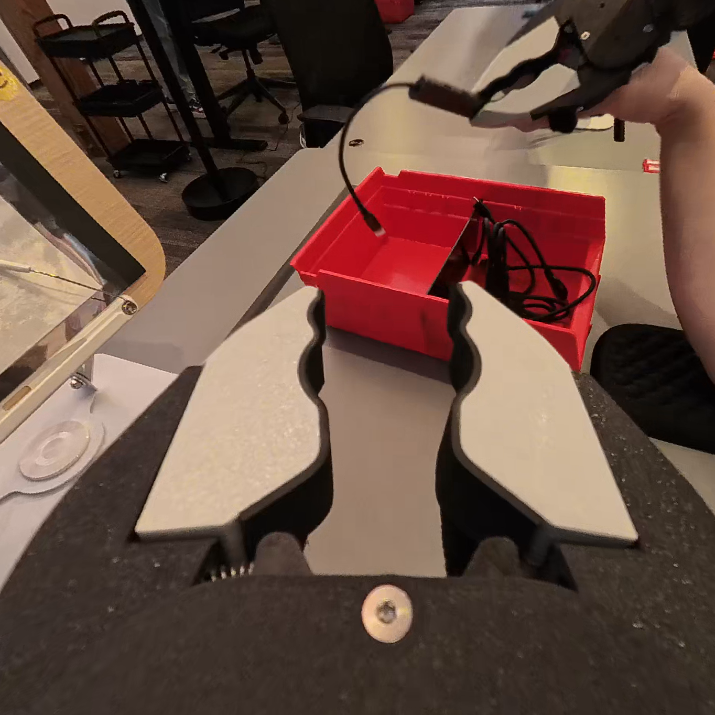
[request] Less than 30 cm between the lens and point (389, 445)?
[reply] no
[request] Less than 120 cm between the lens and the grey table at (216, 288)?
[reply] yes
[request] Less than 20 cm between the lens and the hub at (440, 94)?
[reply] no
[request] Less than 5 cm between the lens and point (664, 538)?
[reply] no
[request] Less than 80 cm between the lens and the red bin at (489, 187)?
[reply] yes
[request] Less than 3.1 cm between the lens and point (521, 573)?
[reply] no
